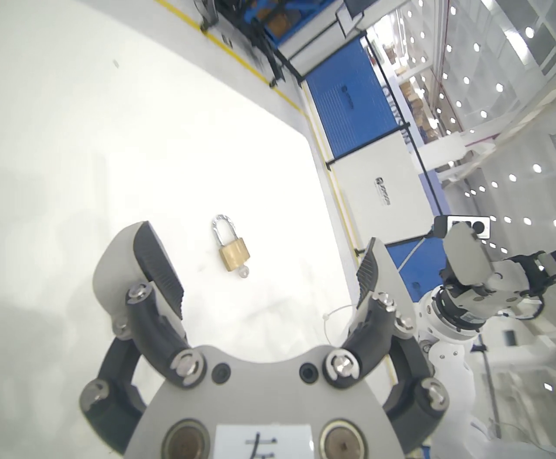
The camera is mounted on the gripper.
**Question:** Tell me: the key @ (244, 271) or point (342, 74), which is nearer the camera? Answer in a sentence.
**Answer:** Checking the key @ (244, 271) against point (342, 74), the one with less depth is the key @ (244, 271).

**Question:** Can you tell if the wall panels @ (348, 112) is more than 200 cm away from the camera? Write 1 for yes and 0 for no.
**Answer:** 1

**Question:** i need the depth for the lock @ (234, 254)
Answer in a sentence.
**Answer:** The distance from the camera to the lock @ (234, 254) is 29.1 cm.

